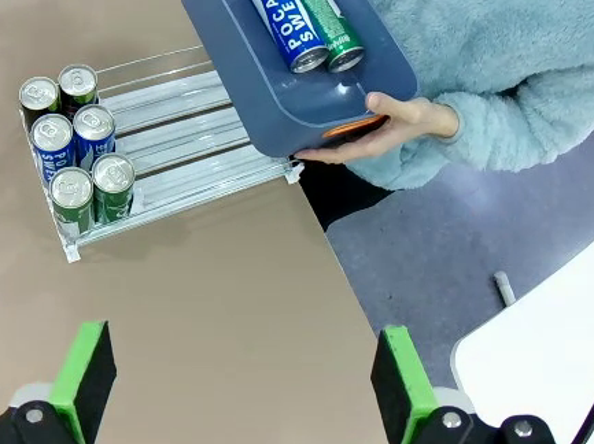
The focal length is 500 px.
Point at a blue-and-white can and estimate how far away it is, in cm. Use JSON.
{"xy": [281, 17], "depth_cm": 56.8}
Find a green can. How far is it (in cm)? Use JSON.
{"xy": [325, 19], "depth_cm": 56.9}
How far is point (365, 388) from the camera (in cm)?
69.1
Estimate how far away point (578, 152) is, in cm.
236.9
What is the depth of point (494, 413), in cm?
72.5
